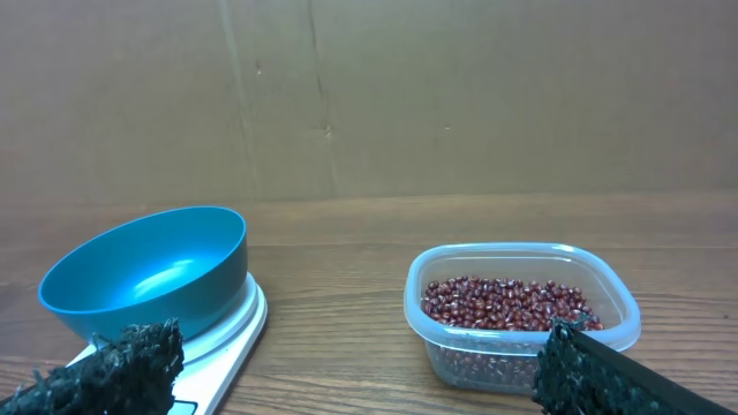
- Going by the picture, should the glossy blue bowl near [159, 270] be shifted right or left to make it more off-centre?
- Left
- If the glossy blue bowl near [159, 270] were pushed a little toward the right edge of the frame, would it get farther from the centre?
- No
